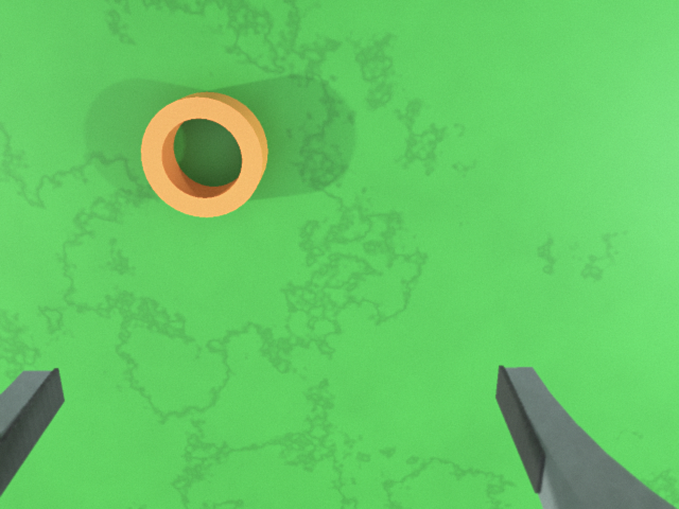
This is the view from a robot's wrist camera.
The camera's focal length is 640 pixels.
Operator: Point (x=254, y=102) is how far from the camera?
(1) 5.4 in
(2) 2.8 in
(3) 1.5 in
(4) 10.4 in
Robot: 4
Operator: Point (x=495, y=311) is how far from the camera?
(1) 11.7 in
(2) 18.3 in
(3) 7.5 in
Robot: 1
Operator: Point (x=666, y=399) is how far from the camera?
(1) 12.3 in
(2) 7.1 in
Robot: 1
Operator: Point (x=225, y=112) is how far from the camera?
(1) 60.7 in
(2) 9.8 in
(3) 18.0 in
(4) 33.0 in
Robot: 2
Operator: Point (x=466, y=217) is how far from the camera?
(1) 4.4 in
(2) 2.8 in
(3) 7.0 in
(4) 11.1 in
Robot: 4
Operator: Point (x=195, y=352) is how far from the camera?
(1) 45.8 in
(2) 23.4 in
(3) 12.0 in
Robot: 3
